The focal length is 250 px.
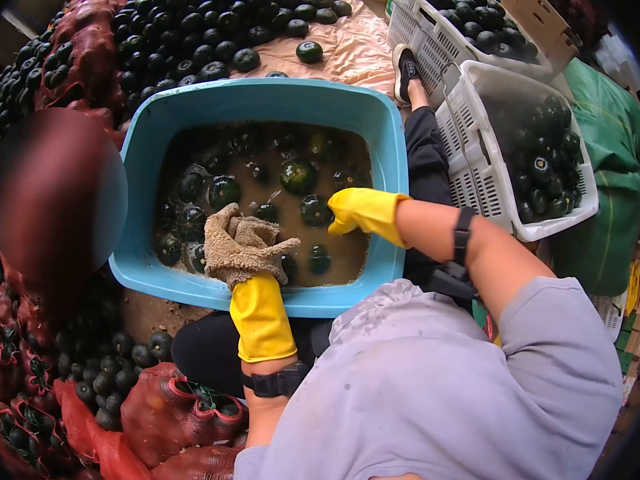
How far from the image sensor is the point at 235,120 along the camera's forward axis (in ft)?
1.74

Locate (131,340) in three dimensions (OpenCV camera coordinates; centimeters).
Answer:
(-66.7, 37.1, 63.5)

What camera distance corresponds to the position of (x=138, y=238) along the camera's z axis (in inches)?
18.16

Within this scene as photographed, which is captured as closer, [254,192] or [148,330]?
[254,192]

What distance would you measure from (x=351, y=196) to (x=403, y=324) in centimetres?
23.6

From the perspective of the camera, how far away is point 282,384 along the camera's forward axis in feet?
0.99

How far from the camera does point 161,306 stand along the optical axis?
2.265 feet

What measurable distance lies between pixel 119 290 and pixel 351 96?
3.161ft

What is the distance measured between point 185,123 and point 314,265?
0.48m

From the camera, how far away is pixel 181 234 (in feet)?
1.74

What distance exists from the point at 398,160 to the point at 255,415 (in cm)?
48.5

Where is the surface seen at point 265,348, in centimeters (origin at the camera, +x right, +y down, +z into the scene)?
(-7.5, 15.3, 31.6)

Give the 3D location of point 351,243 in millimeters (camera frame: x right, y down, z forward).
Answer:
(72, 8, 555)

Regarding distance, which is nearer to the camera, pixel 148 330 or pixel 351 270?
pixel 351 270

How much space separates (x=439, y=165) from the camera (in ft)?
1.73

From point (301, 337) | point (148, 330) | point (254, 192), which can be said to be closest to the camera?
point (301, 337)

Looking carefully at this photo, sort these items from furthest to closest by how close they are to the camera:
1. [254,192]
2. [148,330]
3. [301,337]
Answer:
1. [148,330]
2. [254,192]
3. [301,337]

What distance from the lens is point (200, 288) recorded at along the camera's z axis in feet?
1.51

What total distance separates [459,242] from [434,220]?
48 mm

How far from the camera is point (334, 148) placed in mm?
556

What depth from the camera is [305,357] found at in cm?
37.2

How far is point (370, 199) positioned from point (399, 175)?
0.09 meters
